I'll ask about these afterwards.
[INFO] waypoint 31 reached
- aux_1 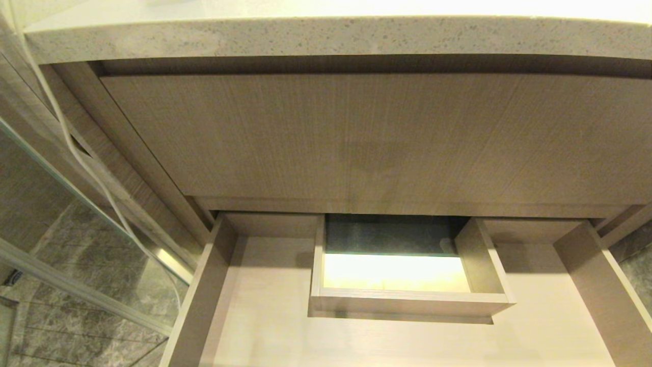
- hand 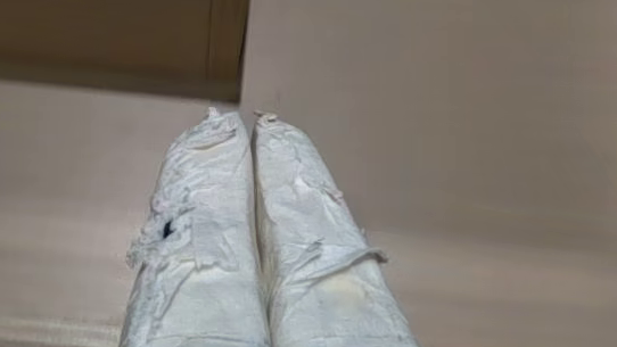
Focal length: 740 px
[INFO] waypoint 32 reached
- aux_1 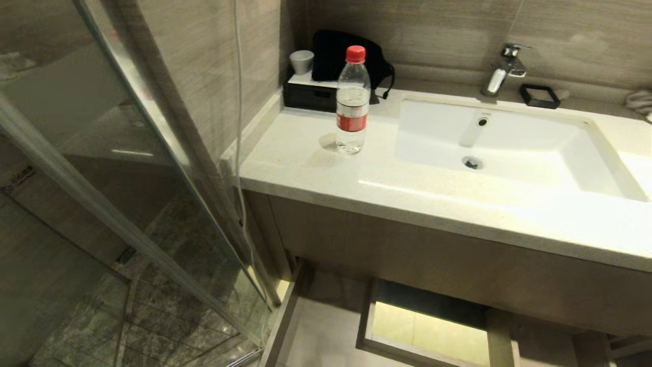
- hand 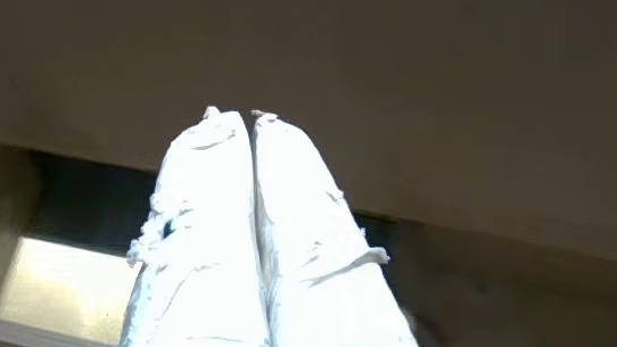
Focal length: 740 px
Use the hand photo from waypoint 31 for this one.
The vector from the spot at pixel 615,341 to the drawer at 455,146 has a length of 13.7 cm.
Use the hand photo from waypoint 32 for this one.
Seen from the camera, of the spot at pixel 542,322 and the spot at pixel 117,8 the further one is the spot at pixel 542,322.
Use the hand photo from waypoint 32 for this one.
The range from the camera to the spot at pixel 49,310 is 70.5 cm.
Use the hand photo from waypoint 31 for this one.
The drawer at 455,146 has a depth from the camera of 45.0 cm.
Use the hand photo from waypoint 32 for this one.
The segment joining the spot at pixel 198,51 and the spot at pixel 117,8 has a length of 5.3 cm.
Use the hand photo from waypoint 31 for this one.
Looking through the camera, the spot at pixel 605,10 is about 48.8 cm away.
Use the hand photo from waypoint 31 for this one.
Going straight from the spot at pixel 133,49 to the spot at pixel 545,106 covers 24.6 cm.
